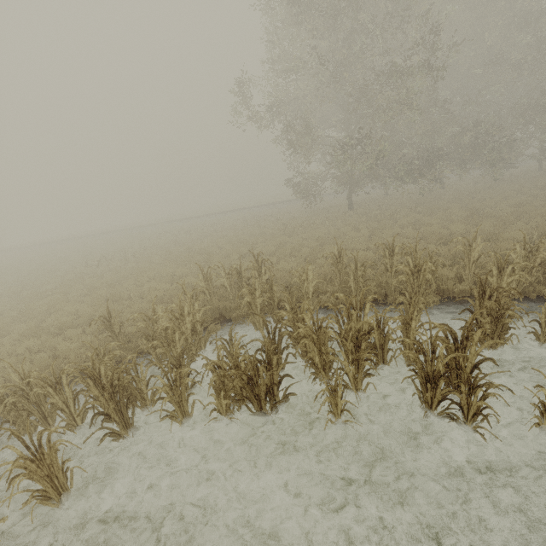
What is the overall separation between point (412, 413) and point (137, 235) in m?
31.3

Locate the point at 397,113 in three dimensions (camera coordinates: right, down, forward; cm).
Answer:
(688, -880, 1502)

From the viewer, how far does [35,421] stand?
5.28 meters

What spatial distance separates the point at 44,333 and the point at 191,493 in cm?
791

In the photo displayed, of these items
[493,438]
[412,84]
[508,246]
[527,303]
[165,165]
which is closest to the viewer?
[493,438]

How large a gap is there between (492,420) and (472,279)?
428cm

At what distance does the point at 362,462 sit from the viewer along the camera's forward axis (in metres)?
4.34

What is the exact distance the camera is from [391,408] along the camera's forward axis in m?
5.10

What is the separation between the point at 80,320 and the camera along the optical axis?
31.1 ft

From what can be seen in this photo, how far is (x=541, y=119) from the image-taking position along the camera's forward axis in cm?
1848

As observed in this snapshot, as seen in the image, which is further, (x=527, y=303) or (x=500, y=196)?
(x=500, y=196)

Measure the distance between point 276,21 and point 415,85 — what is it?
1094 centimetres

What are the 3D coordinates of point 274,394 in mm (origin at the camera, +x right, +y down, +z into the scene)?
(24, 2286, 5133)

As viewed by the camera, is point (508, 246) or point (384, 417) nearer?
point (384, 417)

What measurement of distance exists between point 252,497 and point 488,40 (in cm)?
2767

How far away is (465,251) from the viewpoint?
7.52m

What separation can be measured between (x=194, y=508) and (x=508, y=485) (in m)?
4.48

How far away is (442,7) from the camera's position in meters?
18.7

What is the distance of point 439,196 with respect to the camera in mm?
21312

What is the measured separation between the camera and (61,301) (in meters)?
10.9

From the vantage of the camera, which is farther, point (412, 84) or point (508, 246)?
point (412, 84)

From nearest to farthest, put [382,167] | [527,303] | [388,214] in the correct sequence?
[527,303] < [388,214] < [382,167]
